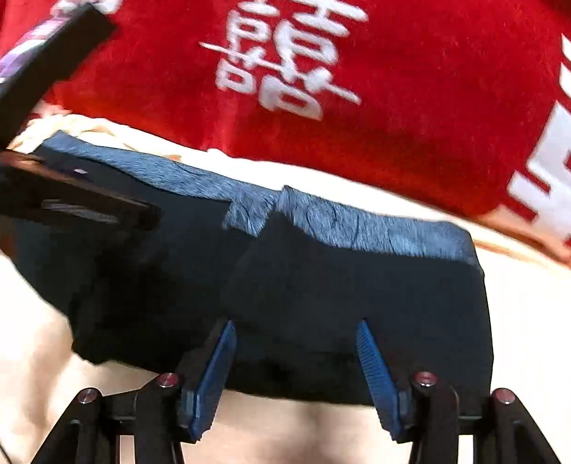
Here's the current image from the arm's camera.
The spot at (74, 118) is farther from the camera than the spot at (328, 41) by 6 inches.
A string stretched from the spot at (328, 41) to the spot at (330, 153) would measure 5 inches.
Along the camera's viewing axis, the spot at (244, 83) is 11 inches out.
